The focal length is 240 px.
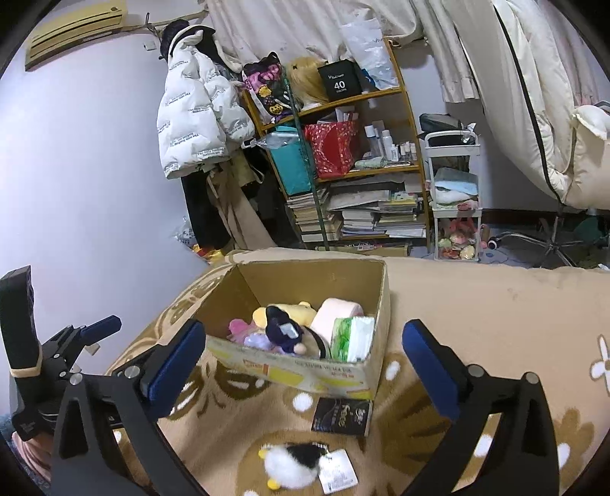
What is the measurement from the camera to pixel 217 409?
0.924ft

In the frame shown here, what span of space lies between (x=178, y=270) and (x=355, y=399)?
1.327 m

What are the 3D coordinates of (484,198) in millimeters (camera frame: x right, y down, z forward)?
(952, -291, 947)

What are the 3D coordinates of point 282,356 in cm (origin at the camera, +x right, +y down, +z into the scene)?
(-2.1, 10.1, 21.5)

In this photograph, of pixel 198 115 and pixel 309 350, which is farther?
pixel 198 115

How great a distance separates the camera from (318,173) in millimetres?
1038

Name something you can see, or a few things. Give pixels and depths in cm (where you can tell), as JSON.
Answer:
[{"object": "pink roll", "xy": [337, 311], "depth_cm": 30.4}, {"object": "flat black packet", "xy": [341, 416], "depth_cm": 21.7}, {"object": "white penguin plush", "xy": [294, 466]}, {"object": "green-and-white tissue pack", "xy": [351, 338], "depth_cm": 20.8}, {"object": "cardboard box", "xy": [301, 279], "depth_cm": 35.1}, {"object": "dark navy doll", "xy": [284, 332], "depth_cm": 21.1}]

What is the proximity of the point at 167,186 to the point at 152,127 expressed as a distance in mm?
395

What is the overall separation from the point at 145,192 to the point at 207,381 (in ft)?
3.872

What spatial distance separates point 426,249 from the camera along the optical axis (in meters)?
1.026

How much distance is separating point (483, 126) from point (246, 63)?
4.132 feet

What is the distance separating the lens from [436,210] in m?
0.745

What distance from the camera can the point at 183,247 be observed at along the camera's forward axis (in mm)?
1289

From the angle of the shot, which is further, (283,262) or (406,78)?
(406,78)

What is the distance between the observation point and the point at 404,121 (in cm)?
89.7

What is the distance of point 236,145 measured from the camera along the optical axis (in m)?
0.998

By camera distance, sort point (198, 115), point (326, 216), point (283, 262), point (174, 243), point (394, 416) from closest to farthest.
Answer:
point (394, 416) < point (283, 262) < point (198, 115) < point (326, 216) < point (174, 243)

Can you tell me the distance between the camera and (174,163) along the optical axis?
809 mm
